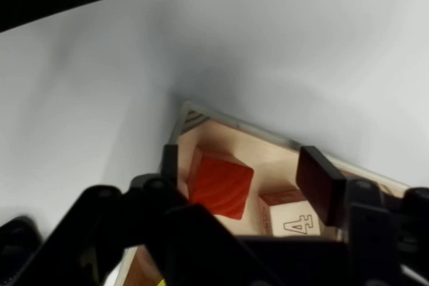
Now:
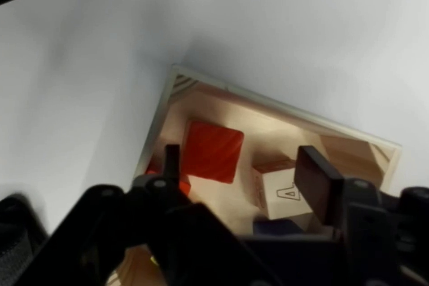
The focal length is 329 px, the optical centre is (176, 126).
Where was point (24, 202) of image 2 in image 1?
[30, 225]
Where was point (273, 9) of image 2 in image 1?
[284, 40]
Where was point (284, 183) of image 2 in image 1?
[291, 216]
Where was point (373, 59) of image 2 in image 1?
[381, 93]
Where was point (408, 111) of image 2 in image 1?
[415, 145]
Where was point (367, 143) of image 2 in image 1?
[375, 183]
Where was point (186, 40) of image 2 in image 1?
[197, 68]
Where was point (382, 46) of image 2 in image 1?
[390, 79]
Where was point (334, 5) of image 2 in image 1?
[344, 38]
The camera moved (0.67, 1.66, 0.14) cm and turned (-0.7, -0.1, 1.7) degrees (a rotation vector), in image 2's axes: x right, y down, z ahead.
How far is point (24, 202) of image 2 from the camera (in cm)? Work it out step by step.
Same point in image 1: (30, 225)
Lens distortion: small
With the camera's turn undone = (30, 225) rotated by (0.7, 0.1, -1.7) degrees = (34, 225)
Shift in y = 225 - 202 = 23 px
Pixels from centre = 225 - 126 = 99 px
Depth = (focal length · move down - pixels from centre · move ahead) / shift = (329 · 1.66 - 99 · 0.14) / 23 = (546.14 - 13.86) / 23 = 532.28 / 23 = 23.1 cm
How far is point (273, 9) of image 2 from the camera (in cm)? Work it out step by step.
Same point in image 1: (284, 40)
Lens distortion: small
With the camera's turn undone = (284, 40) rotated by (0.7, 0.1, -1.7) degrees = (282, 32)
Shift in y = 32 - 9 = 23 px
Pixels from centre = 32 - 126 = -94 px
Depth = (focal length · move down - pixels from centre · move ahead) / shift = (329 · 1.66 - (-94) · 0.14) / 23 = (546.14 - (-13.16)) / 23 = 559.3 / 23 = 24.3 cm
